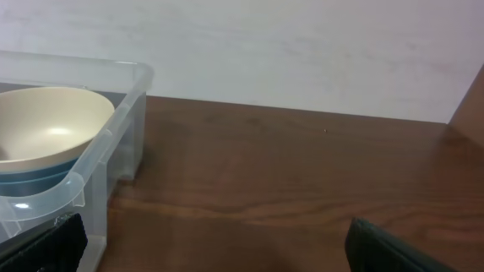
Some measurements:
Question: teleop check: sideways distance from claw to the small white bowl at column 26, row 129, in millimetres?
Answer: Close to 239 mm left.

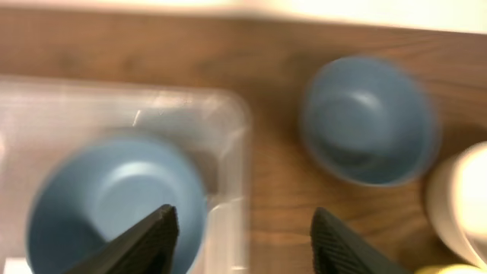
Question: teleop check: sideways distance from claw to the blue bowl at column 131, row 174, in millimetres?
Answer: Close to 144 mm left.

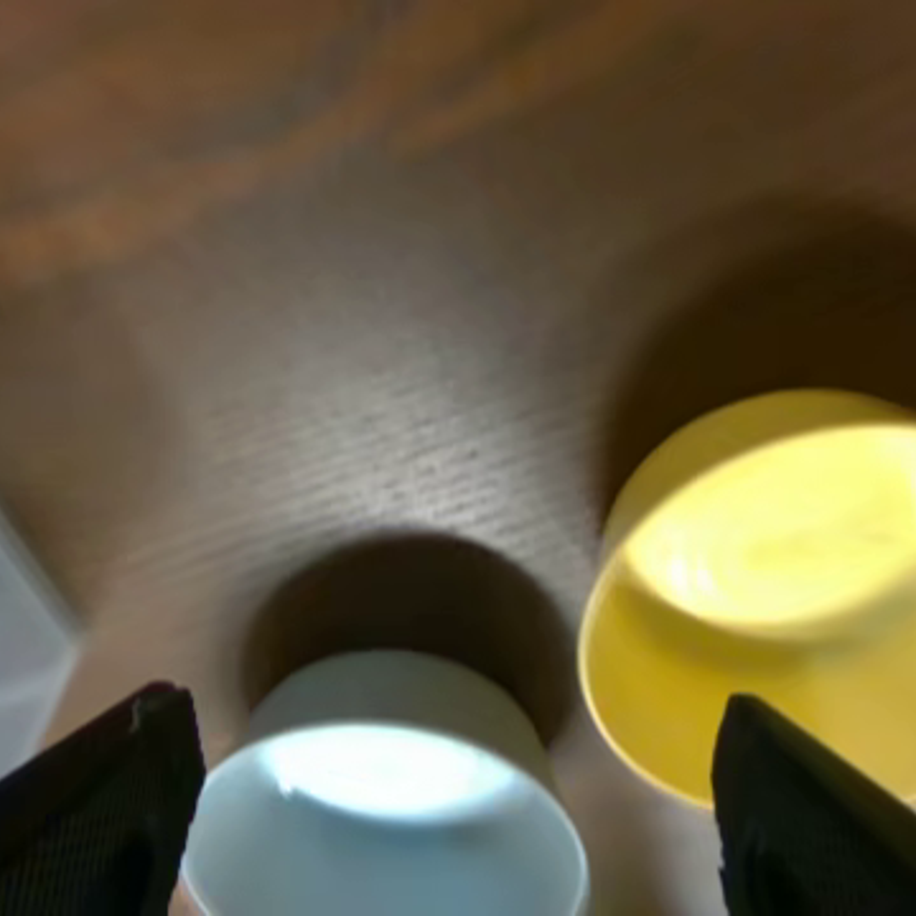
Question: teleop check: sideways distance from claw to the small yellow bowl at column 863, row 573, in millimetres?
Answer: Close to 118 mm right.

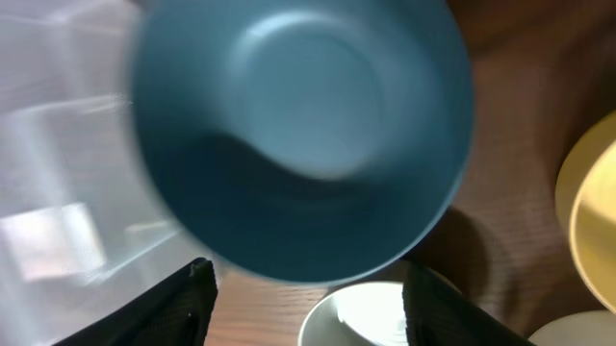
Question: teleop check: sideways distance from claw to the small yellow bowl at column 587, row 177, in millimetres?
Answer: Close to 116 mm right.

